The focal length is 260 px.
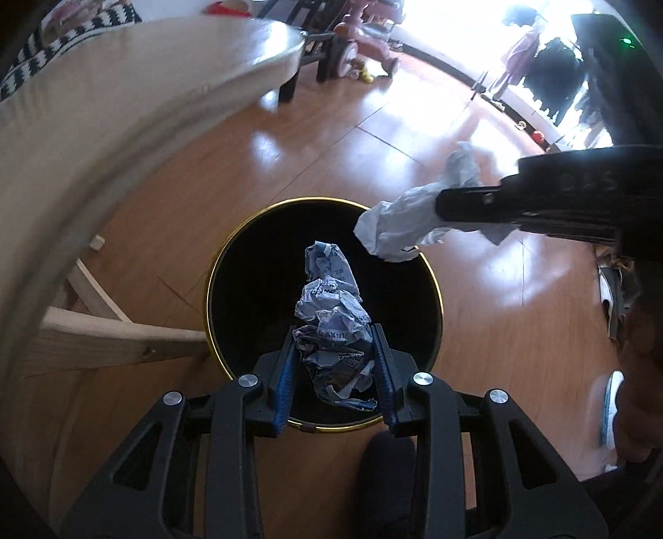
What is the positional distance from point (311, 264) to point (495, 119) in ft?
8.060

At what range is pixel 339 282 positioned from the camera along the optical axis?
0.424ft

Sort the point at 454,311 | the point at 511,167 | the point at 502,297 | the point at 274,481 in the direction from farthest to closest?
the point at 511,167 > the point at 502,297 > the point at 454,311 > the point at 274,481

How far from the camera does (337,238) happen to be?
11.56 inches

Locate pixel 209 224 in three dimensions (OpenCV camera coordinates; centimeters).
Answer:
(-27.5, -10.0, 51.3)

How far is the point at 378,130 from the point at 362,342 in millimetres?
939

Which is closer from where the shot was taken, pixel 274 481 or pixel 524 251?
pixel 274 481

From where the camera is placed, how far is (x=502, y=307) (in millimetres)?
618

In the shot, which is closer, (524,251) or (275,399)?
(275,399)

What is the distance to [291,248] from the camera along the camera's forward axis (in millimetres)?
287

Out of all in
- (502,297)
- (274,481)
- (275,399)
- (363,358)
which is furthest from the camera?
(502,297)

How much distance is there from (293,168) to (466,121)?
1.308m

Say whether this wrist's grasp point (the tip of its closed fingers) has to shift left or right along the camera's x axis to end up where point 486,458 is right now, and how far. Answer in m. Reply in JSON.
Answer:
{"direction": "right", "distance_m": 0.042}

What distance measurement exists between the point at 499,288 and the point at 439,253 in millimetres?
242

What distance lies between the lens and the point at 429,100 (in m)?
1.222

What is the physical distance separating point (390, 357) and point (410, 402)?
0.070ft

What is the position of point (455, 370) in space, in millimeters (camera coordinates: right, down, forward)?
(278, 230, 498)

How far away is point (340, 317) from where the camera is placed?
103 mm

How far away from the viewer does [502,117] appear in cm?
177.6

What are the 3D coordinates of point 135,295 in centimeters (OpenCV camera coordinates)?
(-40.1, 5.3, 40.1)

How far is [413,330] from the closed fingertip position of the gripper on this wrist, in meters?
0.204

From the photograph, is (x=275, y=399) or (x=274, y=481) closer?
(x=275, y=399)

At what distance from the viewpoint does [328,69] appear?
0.898 metres

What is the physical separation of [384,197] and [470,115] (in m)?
1.420

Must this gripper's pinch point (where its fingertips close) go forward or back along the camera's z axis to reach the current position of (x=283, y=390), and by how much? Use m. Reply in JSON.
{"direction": "back", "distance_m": 0.054}

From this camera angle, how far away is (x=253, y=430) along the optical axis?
0.062 metres

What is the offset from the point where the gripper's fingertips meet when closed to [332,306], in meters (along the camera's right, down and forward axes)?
(0.000, -0.019, -0.020)
